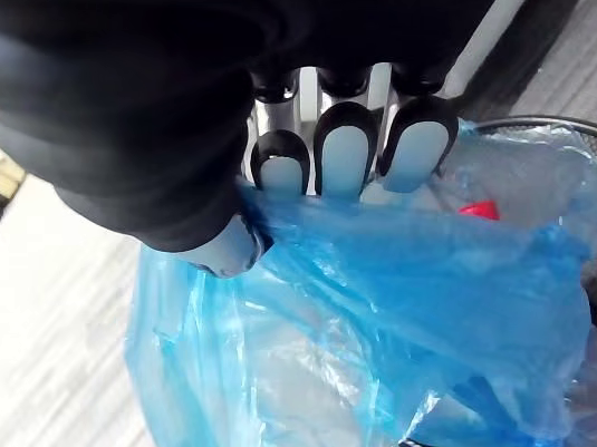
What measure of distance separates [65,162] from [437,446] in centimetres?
28.4

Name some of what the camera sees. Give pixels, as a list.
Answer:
- blue bag (384, 318)

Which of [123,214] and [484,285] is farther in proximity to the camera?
[484,285]

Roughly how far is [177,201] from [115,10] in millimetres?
34

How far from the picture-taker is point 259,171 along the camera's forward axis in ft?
0.331

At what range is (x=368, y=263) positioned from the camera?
0.364 ft

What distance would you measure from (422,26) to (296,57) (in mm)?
27

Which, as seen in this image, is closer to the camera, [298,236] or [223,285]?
[298,236]

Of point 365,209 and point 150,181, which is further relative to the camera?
point 365,209

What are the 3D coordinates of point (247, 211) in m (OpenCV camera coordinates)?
(-0.017, -0.004, 0.114)

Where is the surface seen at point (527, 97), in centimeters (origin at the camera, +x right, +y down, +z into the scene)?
(36.1, -20.0, 55.0)

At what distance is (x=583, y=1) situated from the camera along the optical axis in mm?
576

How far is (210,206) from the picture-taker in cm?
7.4

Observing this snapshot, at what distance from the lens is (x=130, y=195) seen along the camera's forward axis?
5.9 cm

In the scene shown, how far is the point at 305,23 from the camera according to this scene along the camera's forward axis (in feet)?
0.211

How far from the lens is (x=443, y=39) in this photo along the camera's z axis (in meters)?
0.079

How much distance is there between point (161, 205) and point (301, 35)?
0.143ft

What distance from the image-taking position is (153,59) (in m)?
0.045
